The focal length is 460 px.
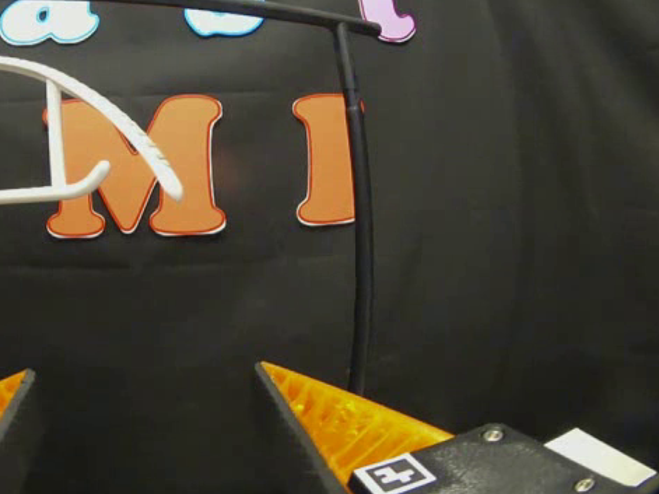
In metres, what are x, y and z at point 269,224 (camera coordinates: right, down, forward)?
(-0.127, -0.054, 0.934)

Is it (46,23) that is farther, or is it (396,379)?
(396,379)

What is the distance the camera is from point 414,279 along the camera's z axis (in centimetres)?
104.9

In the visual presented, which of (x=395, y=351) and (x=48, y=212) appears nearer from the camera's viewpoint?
(x=48, y=212)

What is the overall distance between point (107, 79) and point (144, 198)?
0.30 meters

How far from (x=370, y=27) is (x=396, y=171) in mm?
566

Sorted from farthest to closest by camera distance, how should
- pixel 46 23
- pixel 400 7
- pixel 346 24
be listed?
pixel 400 7 > pixel 46 23 > pixel 346 24

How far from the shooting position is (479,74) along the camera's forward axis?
1.03 m

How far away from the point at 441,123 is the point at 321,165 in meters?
0.33

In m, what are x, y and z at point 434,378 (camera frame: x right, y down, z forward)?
(0.305, 0.387, 1.121)

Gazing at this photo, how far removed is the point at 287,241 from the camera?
95.2 cm

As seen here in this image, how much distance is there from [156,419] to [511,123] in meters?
1.19

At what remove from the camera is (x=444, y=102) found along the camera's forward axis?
3.306ft

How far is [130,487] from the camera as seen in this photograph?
39.35 inches

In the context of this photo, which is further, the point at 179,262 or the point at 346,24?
the point at 179,262

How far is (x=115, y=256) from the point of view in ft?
2.75

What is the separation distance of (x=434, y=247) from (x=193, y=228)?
0.56m

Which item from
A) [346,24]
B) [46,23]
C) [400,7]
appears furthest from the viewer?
[400,7]

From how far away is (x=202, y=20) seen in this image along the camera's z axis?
32.72 inches

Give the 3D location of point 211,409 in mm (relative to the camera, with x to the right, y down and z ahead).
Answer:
(-238, 446, 992)

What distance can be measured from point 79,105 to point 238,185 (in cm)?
38.1

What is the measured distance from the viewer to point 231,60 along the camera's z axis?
0.86 metres

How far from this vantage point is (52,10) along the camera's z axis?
0.70m
